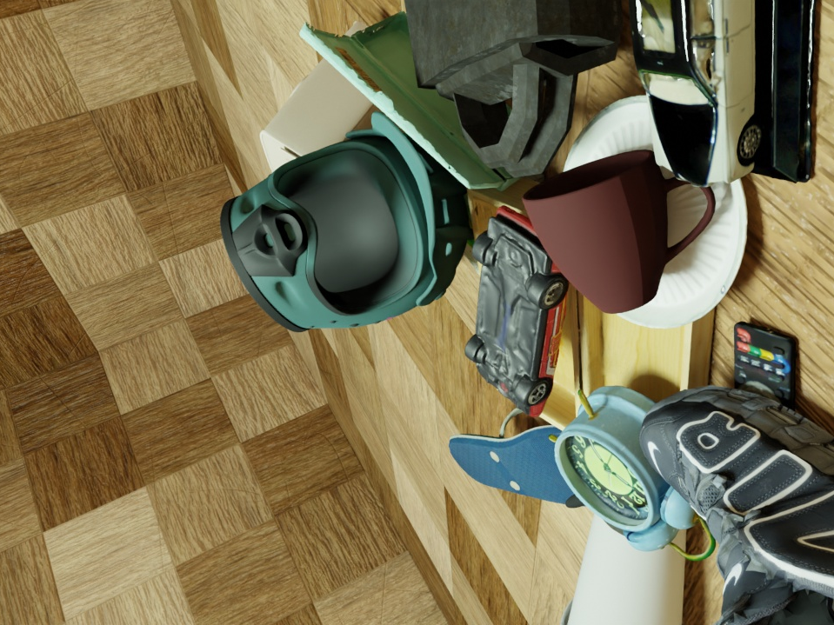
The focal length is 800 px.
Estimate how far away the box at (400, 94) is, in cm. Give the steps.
Edge pixels: (308, 24), (490, 188)
Real size: about 20.0 cm
Size in the image = sqrt((490 - 308)^2 + (188 - 24)^2) = 245 px
Depth = focal length * real size / size in the image = 800 * 20.0 / 245 = 65.3 cm
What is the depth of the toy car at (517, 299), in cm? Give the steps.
Edge pixels: (526, 218), (514, 405)
Real size: about 15.8 cm
Size in the image = sqrt((526 - 514)^2 + (405 - 218)^2) = 187 px
Depth = focal length * real size / size in the image = 800 * 15.8 / 187 = 67.6 cm
